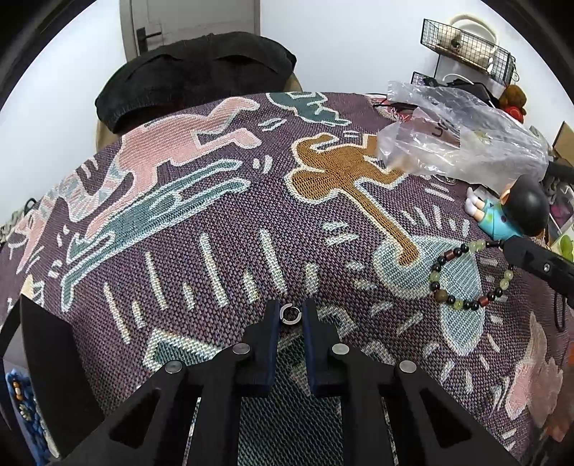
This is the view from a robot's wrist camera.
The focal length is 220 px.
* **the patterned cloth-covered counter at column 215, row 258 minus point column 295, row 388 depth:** 0.05 meters
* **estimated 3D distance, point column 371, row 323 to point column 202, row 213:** 0.15 meters
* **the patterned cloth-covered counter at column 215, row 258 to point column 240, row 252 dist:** 0.02 meters
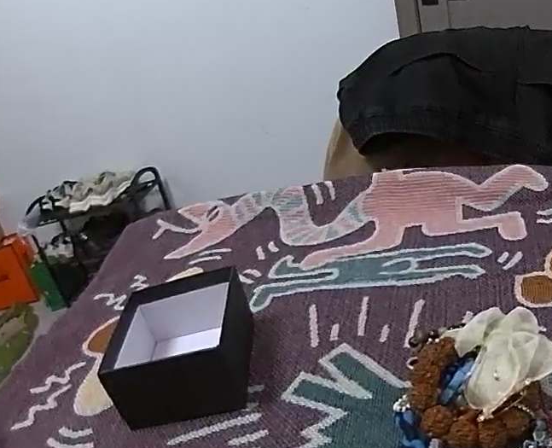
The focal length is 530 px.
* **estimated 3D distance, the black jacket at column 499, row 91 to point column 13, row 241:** 2.37 meters
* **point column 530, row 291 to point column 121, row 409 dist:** 0.35 meters
